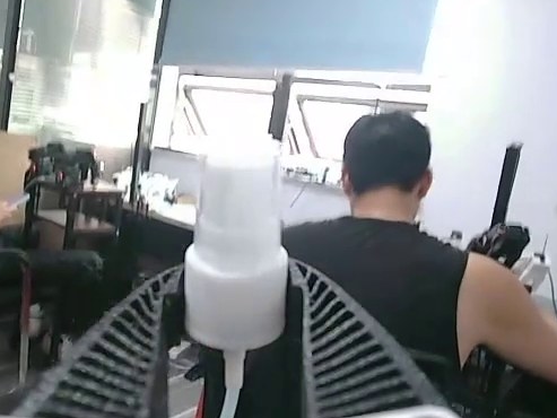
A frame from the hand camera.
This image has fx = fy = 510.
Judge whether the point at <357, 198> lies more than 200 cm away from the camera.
No
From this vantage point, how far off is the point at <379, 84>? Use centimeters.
About 226.0 cm from the camera.
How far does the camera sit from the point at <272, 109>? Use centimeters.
Roughly 257.0 cm.
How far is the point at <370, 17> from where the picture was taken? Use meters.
It's about 2.210 m away.
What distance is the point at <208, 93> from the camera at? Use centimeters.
It's about 287.9 cm away.
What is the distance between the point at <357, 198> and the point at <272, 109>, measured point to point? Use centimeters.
Around 174.9 cm.
